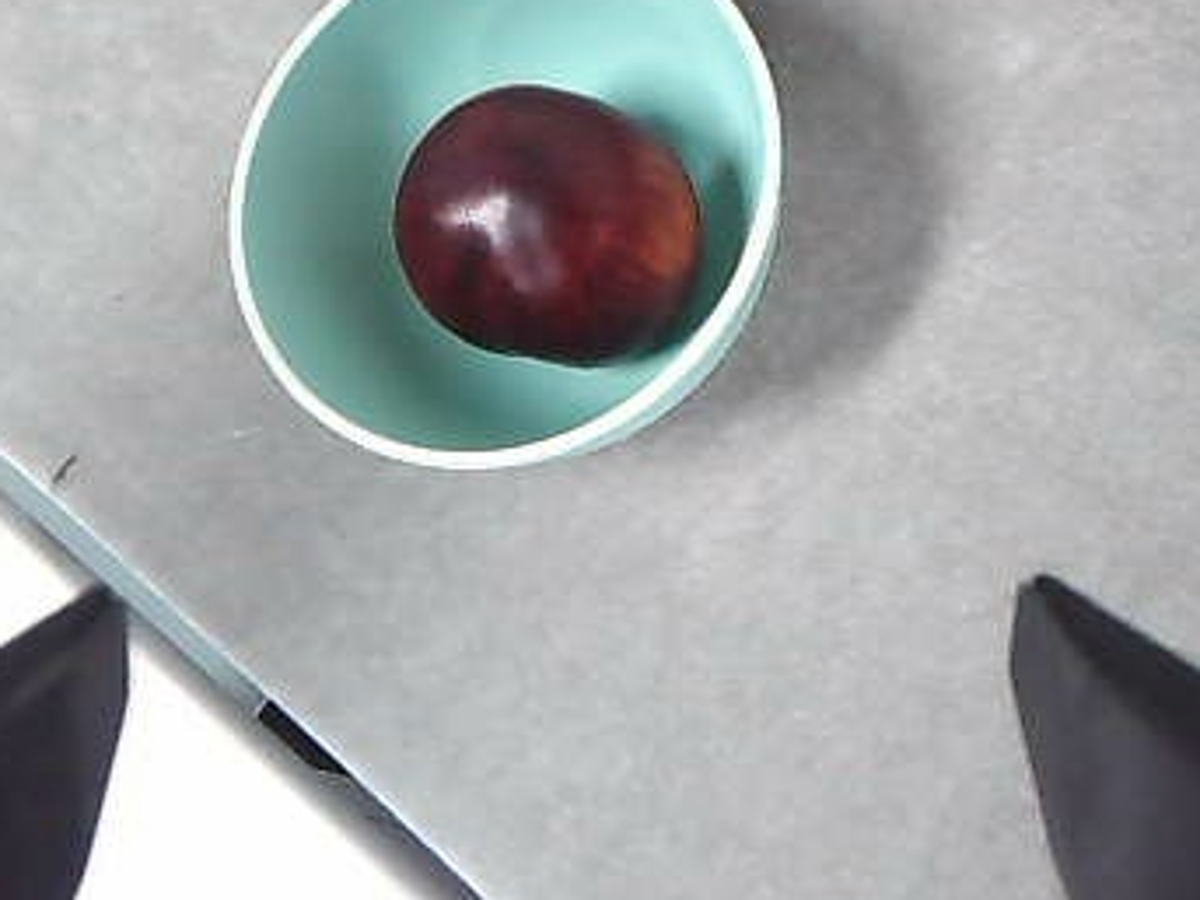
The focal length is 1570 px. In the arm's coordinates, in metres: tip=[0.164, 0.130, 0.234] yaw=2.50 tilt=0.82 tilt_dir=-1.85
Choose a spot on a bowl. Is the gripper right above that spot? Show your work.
Bowl: pixel (351, 120)
Spot straight below the gripper: (958, 794)
Gap right in the picture ≈ -0.117 m
Gap up in the picture ≈ 0.143 m
Picture right, in the arm's axes = (cos(yaw), sin(yaw)) = (cos(2.50), sin(2.50)) = (-0.801, 0.598)
Picture up, in the arm's axes = (-sin(yaw), cos(yaw)) = (-0.598, -0.801)
Move = gap right × picture right + gap up × picture up = -0.117 × (-0.801, 0.598) + 0.143 × (-0.598, -0.801) = (0.008, -0.185) m
Target = tip + move = (0.164, 0.130) + (0.008, -0.185) = (0.172, -0.055) m
Length of the move = √(0.008² + (-0.185)²) = 0.185 m
Lined up (within 0.02 m)? 0.185 ≥ 0.02, so no
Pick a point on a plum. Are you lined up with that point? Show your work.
Plum: pixel (544, 225)
Spot straight below the gripper: (958, 794)
Gap right in the picture ≈ -0.064 m
Gap up in the picture ≈ 0.104 m
Picture right, in the arm's axes = (cos(yaw), sin(yaw)) = (cos(2.50), sin(2.50)) = (-0.801, 0.598)
Picture up, in the arm's axes = (-sin(yaw), cos(yaw)) = (-0.598, -0.801)
Move = gap right × picture right + gap up × picture up = -0.064 × (-0.801, 0.598) + 0.104 × (-0.598, -0.801) = (-0.011, -0.122) m
Target = tip + move = (0.164, 0.130) + (-0.011, -0.122) = (0.153, 0.008) m
Length of the move = √((-0.011)² + (-0.122)²) = 0.122 m
Lined up (within 0.02 m)? 0.122 ≥ 0.02, so no
